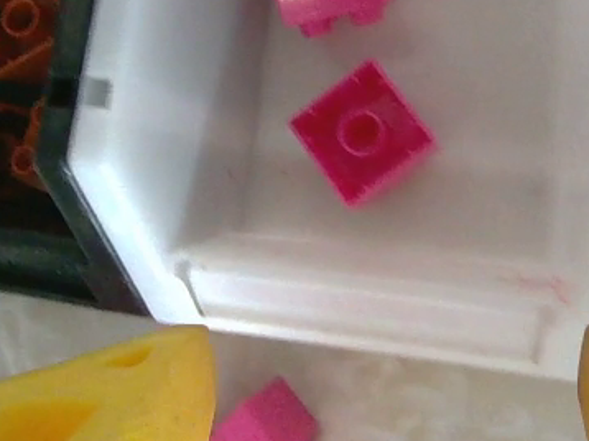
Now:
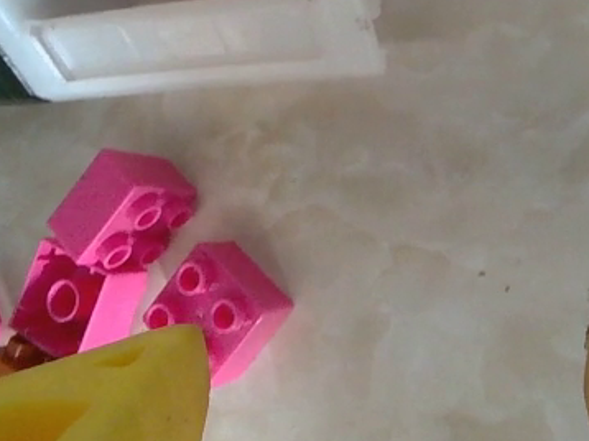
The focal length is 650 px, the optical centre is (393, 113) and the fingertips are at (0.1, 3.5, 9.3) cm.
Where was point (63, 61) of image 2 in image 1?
[201, 297]
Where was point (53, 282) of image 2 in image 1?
out of view
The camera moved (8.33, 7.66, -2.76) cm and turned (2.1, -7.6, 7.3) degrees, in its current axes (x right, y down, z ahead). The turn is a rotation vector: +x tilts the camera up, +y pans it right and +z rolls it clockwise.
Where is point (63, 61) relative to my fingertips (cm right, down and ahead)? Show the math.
Match in image 1: (201, 297)
Lens distortion: small
With the camera's turn undone = (201, 297) rotated by (-2.1, 7.6, -7.3) degrees = (316, 335)
Parallax in y = 335 - 61 = 274 px
Pixels from centre = 335 - 113 = 222 px
Depth = (focal length · move down - pixels from centre · move ahead) / parallax = (650 · 7.66 - 222 · (-2.76)) / 274 = (4979 - (-612.72)) / 274 = 5591.72 / 274 = 20.4 cm
Right of the camera ≈ -10.5 cm
Down from the camera ≈ -1.7 cm
Offset = (right, down, depth) - fingertips = (-10.5, -1.7, 20.4) - (0.1, 3.5, 9.3) = (-10.6, -5.2, 11.1) cm
Is that point where the fingertips would close? no
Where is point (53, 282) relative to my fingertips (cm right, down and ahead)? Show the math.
Match in image 1: out of view, so can't triangulate
Depth by eye ≈ 21.2 cm
Right of the camera = (x - centre x) · depth / focal length = (53 - 393) · 21.2 / 650 = -11.1 cm
Down from the camera = (y - centre y) · depth / focal length = (282 - 113) · 21.2 / 650 = 5.5 cm
Offset = (right, down, depth) - fingertips = (-11.1, 5.5, 21.2) - (0.1, 3.5, 9.3) = (-11.2, 2.0, 11.9) cm
Is that point where the fingertips would close? no
